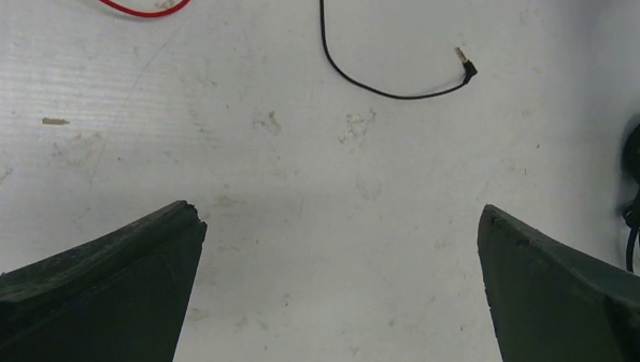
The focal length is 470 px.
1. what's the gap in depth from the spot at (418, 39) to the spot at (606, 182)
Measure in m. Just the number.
0.122
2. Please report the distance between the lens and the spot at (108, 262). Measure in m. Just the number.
0.099
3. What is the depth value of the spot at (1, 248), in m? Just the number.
0.259
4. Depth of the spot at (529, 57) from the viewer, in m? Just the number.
0.422
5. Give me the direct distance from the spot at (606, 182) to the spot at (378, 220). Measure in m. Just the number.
0.297
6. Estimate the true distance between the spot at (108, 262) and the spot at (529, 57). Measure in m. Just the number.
0.426
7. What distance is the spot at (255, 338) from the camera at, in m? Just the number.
0.325
